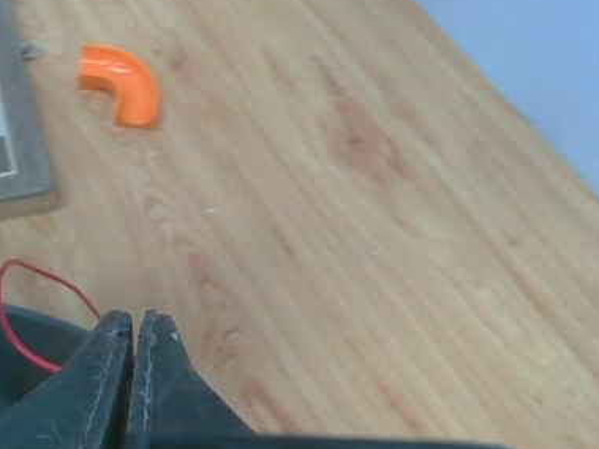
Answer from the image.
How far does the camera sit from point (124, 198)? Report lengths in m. roughly 0.486 meters
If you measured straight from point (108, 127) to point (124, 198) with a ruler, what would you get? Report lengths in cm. roughly 6.5 centimeters
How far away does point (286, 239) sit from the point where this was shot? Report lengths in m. roughly 0.508 meters
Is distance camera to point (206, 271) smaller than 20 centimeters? no
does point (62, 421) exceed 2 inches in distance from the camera yes
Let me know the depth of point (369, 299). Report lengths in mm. roughly 503 millimeters
